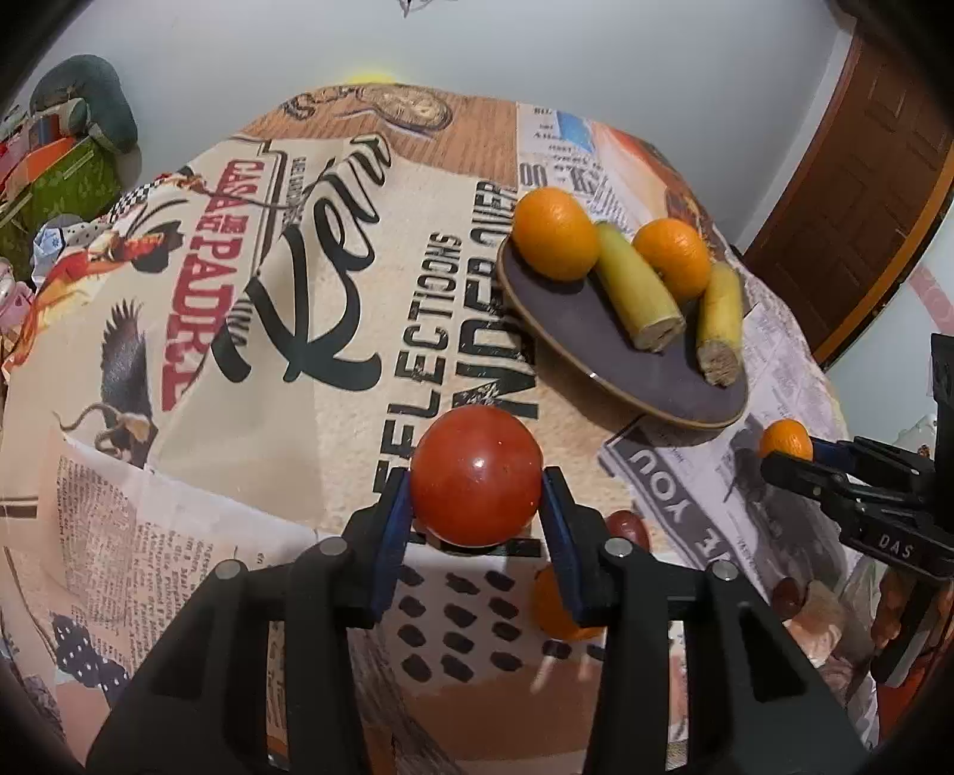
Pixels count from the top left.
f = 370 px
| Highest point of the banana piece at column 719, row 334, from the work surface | 4.4 centimetres |
